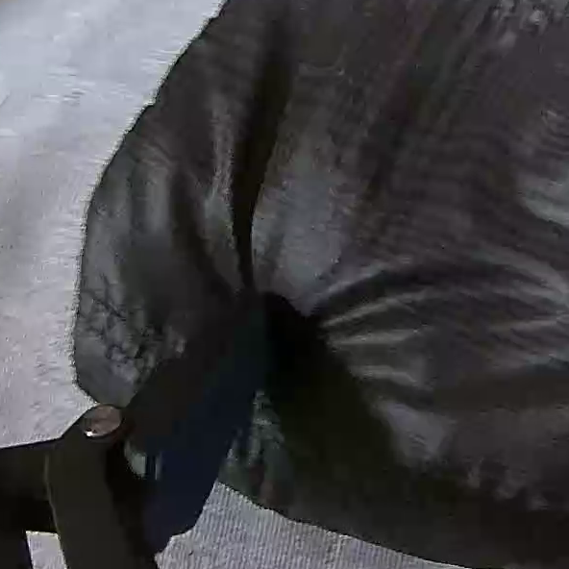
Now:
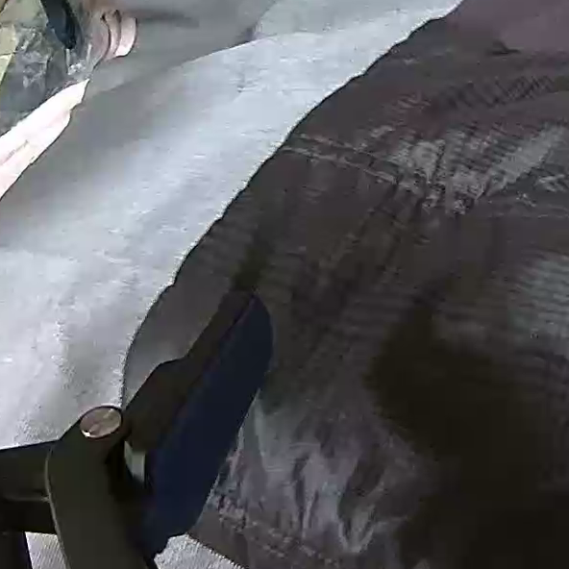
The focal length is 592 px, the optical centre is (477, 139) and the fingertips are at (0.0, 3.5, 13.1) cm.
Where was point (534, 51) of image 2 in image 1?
out of view
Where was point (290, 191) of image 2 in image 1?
out of view
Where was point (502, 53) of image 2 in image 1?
out of view
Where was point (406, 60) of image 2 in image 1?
out of view
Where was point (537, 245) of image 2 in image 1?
out of view
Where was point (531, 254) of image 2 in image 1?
out of view
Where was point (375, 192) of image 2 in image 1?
out of view
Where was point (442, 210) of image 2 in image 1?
[517, 22]
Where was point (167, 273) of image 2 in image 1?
[139, 88]
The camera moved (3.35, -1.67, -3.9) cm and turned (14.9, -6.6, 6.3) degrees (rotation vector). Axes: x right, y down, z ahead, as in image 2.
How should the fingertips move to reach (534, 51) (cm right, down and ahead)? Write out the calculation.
In image 1: out of view, so can't triangulate
Depth by eye ≈ 25.7 cm
Right of the camera = (x − centre x) × depth ÷ focal length = (534 − 477) × 25.7 ÷ 592 = 2.5 cm
Down from the camera = (y − centre y) × depth ÷ focal length = (51 − 139) × 25.7 ÷ 592 = -3.8 cm
From the fingertips = (right, down, depth) − fingertips = (2.5, -3.8, 25.7) − (0.0, 3.5, 13.1) = (2.5, -7.3, 12.6) cm
Between the fingers? no
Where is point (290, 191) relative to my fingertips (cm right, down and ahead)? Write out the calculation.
In image 1: out of view, so can't triangulate
Depth by eye ≈ 18.6 cm
Right of the camera ≈ -6.1 cm
Down from the camera ≈ 1.7 cm
From the fingertips = (right, down, depth) − fingertips = (-6.1, 1.7, 18.6) − (0.0, 3.5, 13.1) = (-6.1, -1.8, 5.5) cm
Between the fingers? no
